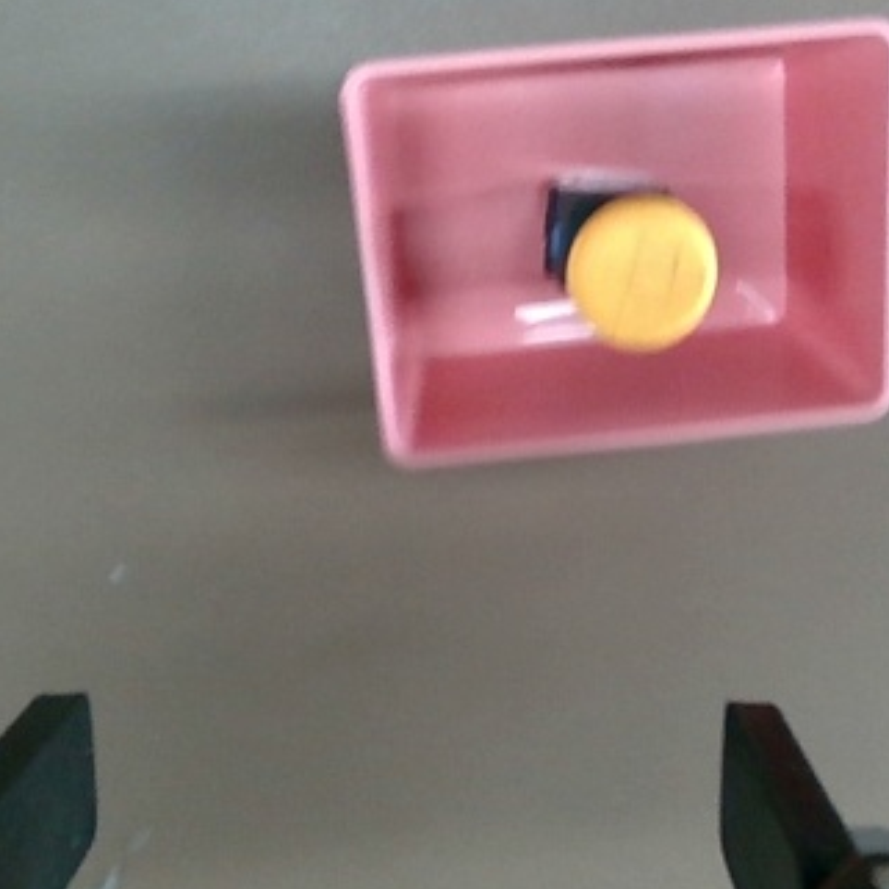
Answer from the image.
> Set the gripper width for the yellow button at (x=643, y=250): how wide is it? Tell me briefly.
3.9 cm or so.
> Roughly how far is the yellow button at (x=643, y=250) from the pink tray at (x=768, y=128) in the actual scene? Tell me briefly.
10.1 cm
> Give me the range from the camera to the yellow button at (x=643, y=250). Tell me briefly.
I'd say 27.4 cm.
